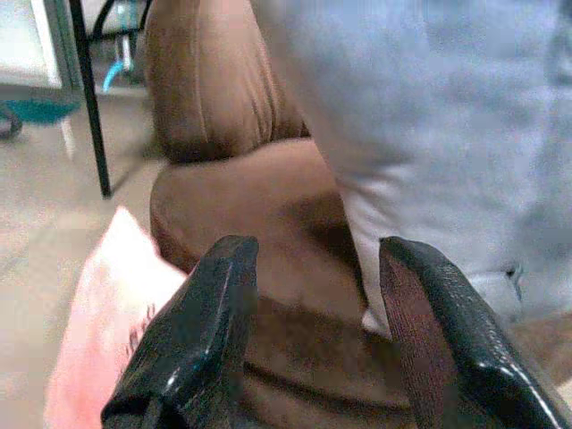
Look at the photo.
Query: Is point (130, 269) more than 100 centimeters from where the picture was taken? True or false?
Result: false
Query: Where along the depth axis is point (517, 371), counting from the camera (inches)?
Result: 2.2 inches
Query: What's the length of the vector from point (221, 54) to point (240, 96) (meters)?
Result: 0.070 meters
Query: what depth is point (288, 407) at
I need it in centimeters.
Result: 47.8 centimeters
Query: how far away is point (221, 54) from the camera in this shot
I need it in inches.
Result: 20.9 inches
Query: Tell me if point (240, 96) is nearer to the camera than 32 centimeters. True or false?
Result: false
